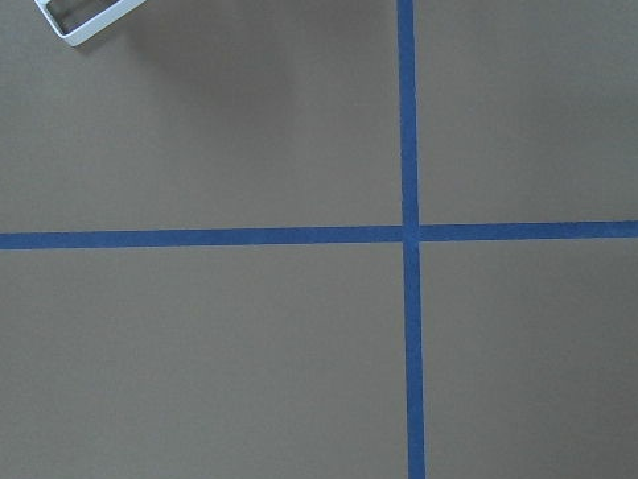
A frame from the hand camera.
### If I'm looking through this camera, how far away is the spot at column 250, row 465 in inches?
14.4 inches

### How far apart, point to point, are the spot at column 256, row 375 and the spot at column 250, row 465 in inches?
2.1 inches

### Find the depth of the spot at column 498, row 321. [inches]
14.4 inches

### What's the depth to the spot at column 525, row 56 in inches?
14.7 inches

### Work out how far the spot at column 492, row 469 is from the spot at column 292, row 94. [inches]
10.0 inches

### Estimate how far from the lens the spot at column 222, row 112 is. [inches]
14.9 inches

